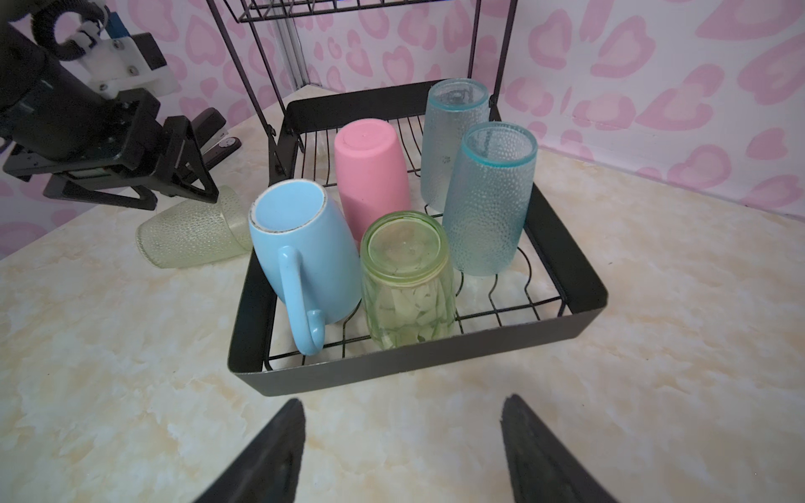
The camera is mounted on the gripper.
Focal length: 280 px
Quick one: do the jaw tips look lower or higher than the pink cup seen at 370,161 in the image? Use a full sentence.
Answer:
In the image, the jaw tips appear lower than the pink cup seen at 370,161.
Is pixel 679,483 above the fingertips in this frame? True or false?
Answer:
False.
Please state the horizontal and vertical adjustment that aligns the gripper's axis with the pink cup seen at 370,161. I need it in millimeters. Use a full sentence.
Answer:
To line the gripper up with the pink cup seen at 370,161 in its own frame, it should move 23 millimeters to the left and 43 millimeters up.
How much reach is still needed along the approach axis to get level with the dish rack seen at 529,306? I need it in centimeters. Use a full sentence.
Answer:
The axial distance from the jaws to the dish rack seen at 529,306 is 15.3 centimeters.
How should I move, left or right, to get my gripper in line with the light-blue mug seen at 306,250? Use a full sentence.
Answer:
The side of the gripper that the light-blue mug seen at 306,250 is on is the left.
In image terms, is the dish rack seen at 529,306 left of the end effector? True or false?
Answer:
false
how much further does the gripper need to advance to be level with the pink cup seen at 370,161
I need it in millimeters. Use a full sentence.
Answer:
In the gripper's forward direction, the gap from the tips to the pink cup seen at 370,161 measures 193 millimeters.
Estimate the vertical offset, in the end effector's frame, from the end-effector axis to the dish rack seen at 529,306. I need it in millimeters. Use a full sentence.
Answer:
The up/down offset of the dish rack seen at 529,306 from the tool axis, in the gripper frame, is 74 millimeters down.
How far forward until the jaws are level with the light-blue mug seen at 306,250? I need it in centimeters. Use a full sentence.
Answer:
Depth-wise, along the approach, the light-blue mug seen at 306,250 lies in front of the fingers by 11.9 centimeters.
